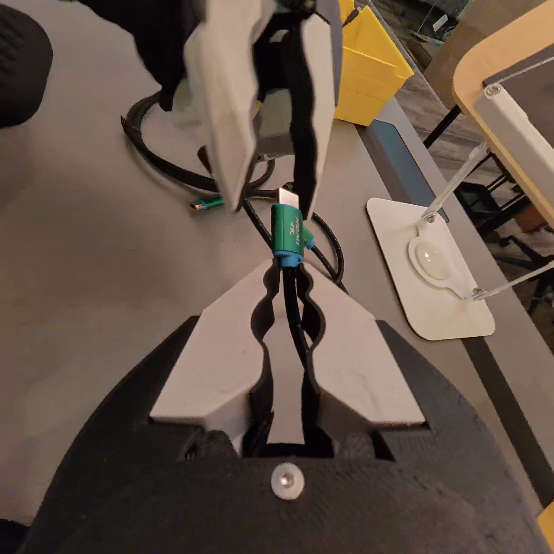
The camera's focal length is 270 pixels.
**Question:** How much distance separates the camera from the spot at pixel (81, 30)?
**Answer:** That's 15.0 in.

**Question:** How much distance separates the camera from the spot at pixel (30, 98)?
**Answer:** That's 11.3 in.

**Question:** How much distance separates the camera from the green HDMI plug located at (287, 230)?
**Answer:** That's 5.5 in.

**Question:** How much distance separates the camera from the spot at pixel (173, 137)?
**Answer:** That's 13.6 in.

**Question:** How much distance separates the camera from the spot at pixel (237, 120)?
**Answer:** That's 4.6 in.

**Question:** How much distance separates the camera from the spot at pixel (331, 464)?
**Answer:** That's 2.0 in.

